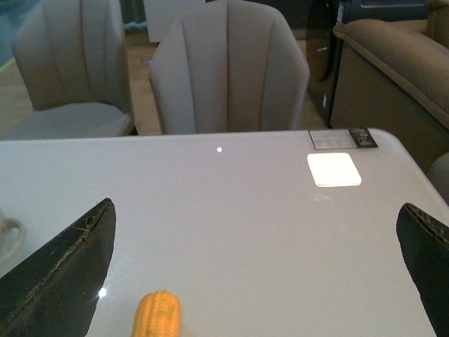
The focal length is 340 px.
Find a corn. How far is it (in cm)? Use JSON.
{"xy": [157, 321], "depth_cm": 35.6}
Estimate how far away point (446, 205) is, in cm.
59.9
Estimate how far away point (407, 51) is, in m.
1.279
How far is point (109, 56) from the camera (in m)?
1.336
